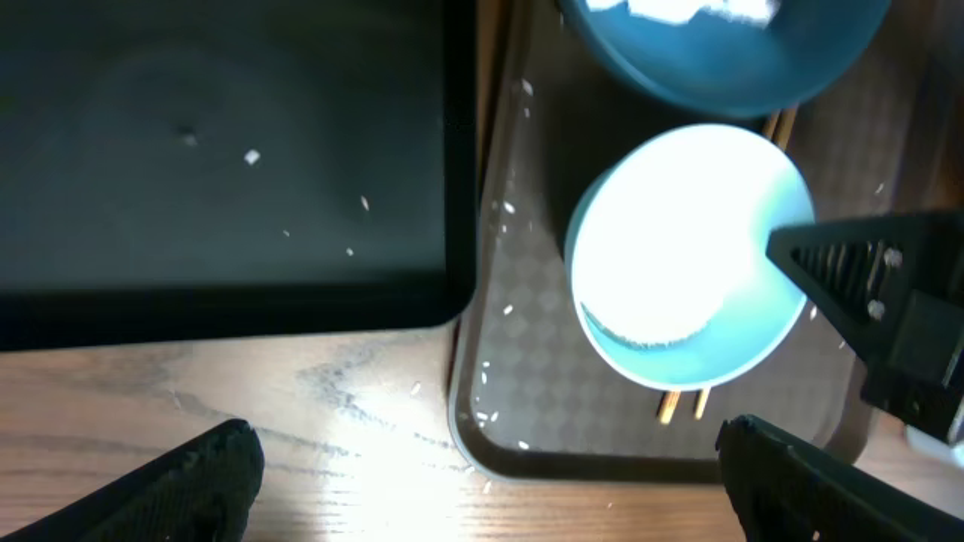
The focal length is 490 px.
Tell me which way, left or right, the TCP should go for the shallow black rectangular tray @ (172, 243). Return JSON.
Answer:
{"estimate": "left"}
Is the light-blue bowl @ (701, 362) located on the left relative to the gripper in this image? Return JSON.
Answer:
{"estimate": false}
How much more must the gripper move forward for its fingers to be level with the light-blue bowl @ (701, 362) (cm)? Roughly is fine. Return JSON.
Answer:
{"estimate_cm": 13}
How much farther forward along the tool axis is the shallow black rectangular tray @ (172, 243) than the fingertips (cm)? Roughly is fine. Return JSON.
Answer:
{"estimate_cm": 15}
